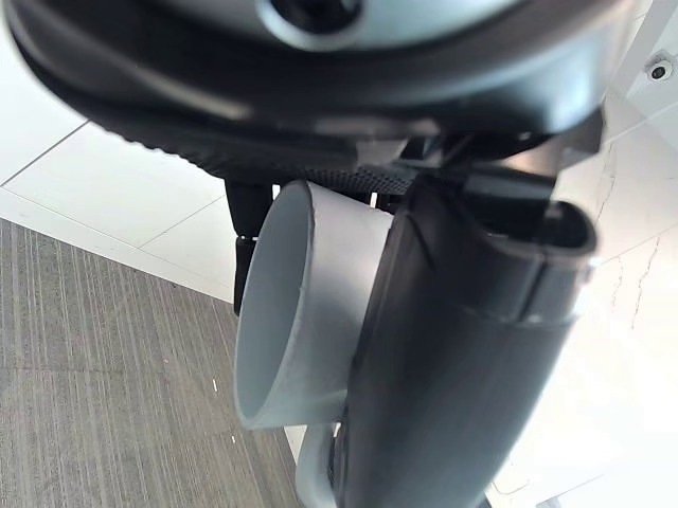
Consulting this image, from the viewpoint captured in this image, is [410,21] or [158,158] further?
[158,158]

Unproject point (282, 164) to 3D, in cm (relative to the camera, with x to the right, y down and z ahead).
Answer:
(-1.5, -2.1, 6.6)

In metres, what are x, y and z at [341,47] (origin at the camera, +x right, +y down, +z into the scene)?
(-0.002, -0.031, 0.045)

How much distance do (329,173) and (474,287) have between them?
0.209ft

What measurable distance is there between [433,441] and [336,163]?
0.056 meters

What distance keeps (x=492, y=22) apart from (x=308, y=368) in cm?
7.6

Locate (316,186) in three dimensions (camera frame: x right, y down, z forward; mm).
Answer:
(-12, -26, 104)

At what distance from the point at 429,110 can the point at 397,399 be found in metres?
0.051

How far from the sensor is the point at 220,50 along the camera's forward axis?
4.6 centimetres

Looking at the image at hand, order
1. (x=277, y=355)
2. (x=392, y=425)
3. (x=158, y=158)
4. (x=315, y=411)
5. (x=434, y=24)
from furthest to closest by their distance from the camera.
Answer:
(x=158, y=158)
(x=277, y=355)
(x=315, y=411)
(x=392, y=425)
(x=434, y=24)

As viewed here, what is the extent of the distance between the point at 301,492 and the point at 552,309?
0.291 ft

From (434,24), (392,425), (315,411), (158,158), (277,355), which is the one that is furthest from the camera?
(158,158)

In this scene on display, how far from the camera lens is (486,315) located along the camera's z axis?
51 mm

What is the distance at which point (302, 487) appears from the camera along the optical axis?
0.095 metres

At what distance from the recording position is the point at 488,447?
6.1 cm

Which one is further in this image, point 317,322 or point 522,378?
point 317,322

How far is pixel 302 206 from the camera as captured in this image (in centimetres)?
11.4

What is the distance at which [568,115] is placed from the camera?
5.1 cm

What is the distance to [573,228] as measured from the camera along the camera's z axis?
0.196 ft

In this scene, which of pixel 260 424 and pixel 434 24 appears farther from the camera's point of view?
pixel 260 424

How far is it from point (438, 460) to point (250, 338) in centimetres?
10.2

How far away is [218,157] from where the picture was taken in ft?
0.215

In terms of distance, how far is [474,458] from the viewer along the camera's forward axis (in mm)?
62
